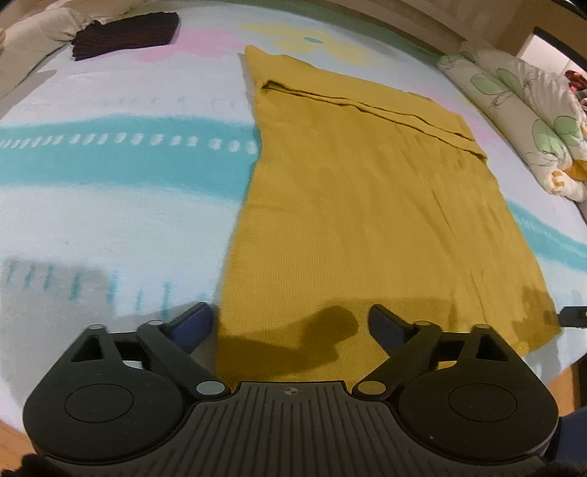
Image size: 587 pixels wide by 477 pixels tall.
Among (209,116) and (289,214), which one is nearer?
(289,214)

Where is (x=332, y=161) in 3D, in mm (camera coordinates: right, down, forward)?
(38, -77, 238)

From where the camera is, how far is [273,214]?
7.32 inches

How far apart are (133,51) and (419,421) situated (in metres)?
0.53

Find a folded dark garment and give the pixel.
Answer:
(124, 35)

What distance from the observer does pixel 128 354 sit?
0.263 ft

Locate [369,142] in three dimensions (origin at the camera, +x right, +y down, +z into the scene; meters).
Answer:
(0.087, -0.116, 0.280)

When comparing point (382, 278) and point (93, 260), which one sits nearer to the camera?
point (93, 260)

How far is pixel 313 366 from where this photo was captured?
5.37 inches

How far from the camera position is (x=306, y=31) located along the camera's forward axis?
21.25 inches

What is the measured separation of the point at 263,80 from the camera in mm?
277

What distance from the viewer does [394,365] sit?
71 millimetres

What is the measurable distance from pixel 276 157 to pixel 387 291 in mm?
138

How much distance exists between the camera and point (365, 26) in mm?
782

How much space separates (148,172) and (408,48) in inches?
43.64

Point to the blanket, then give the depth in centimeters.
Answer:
(109, 220), 15.1 centimeters

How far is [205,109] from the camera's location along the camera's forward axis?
0.795 ft

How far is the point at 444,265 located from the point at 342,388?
186mm

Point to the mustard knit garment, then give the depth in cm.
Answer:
[366, 220], 20.8 cm

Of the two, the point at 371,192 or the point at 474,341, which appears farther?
the point at 371,192
